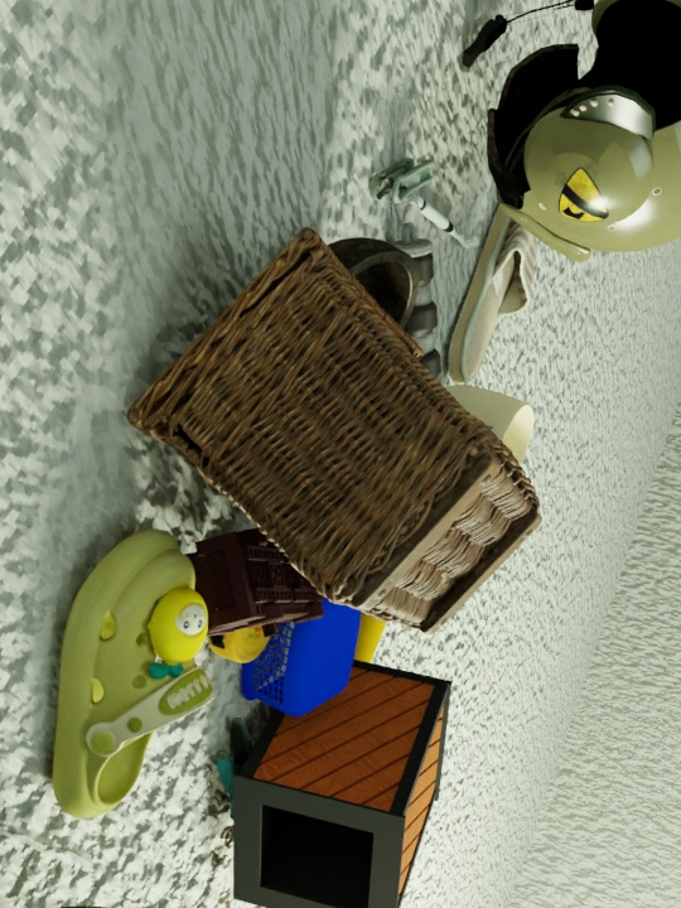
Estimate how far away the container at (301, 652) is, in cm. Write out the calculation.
Opposite edges: (356, 609), (266, 704)
Real span: about 10.8 cm
Apparent span = sqrt((356 - 266)^2 + (704 - 609)^2) = 131 px
Focal length: about 1160 px
Depth = focal length * real span / apparent span = 1160 * 10.8 / 131 = 95.6 cm
